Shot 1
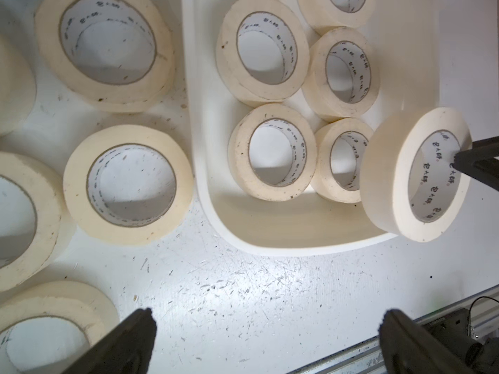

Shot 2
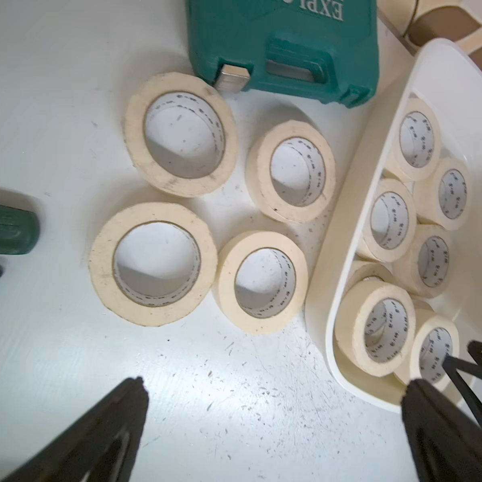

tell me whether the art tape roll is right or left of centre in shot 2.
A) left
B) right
A)

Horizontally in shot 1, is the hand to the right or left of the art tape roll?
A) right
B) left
A)

